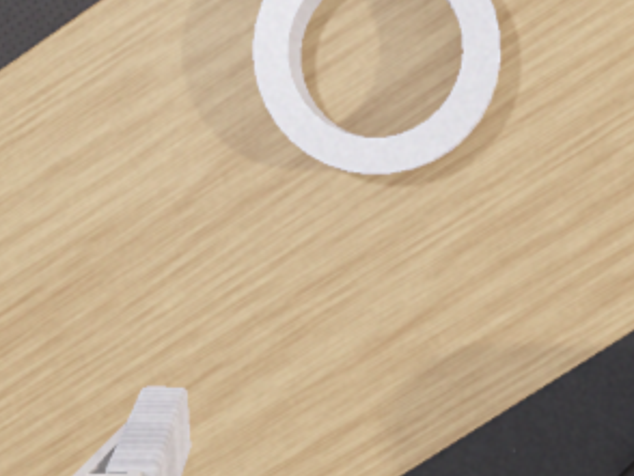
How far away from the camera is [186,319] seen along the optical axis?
1.389ft

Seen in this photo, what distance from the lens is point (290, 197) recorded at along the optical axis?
0.407m

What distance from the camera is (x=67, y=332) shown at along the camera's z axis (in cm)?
43.7

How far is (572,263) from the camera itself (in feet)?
1.254

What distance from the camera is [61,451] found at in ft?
1.454

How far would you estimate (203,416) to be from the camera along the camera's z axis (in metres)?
0.426

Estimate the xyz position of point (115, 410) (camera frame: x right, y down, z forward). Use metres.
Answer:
(-0.096, 0.082, 0.435)

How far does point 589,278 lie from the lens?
38.1 centimetres

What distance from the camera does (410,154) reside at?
37.0 centimetres

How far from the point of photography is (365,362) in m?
0.407
